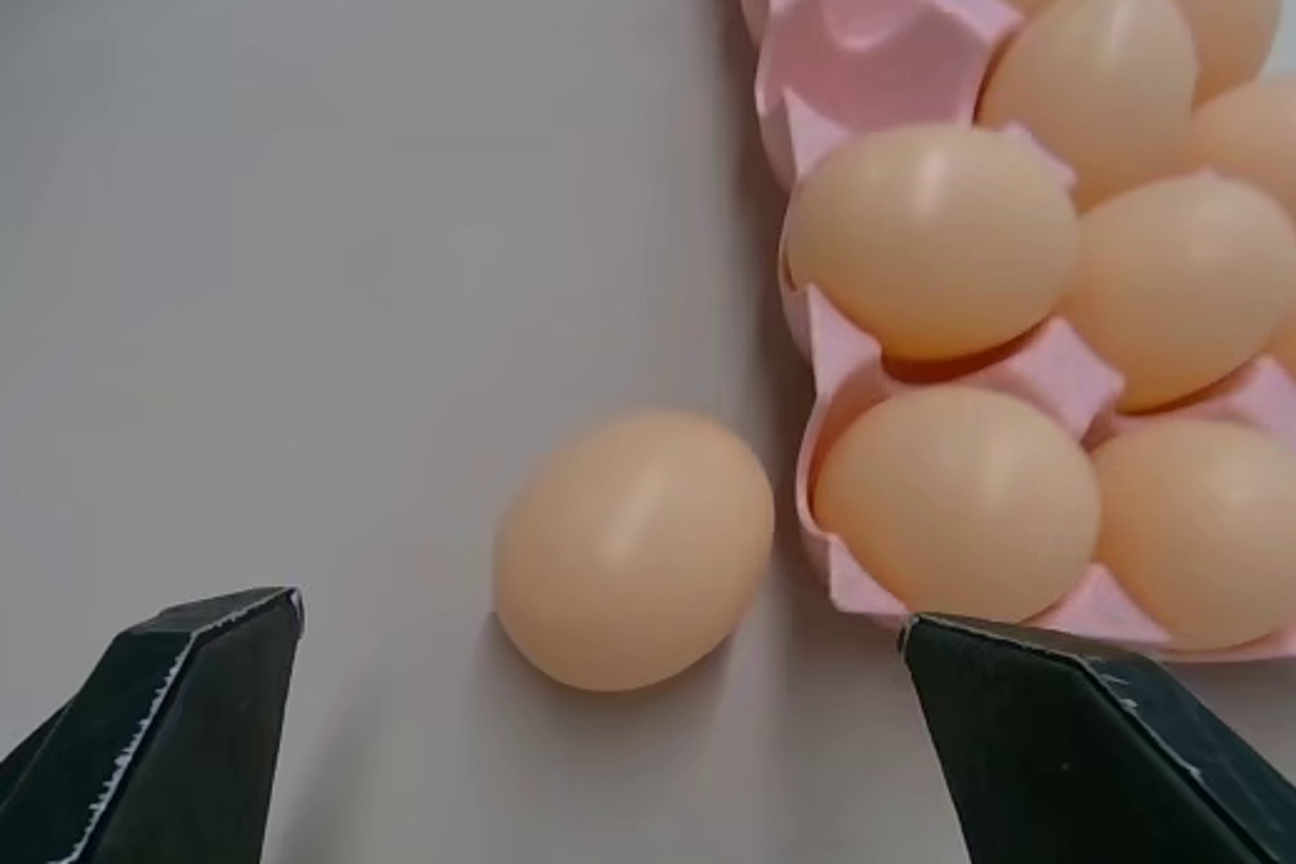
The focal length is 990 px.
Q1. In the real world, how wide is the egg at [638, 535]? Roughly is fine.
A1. 0.05m

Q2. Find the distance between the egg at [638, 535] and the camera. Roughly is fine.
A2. 0.14m

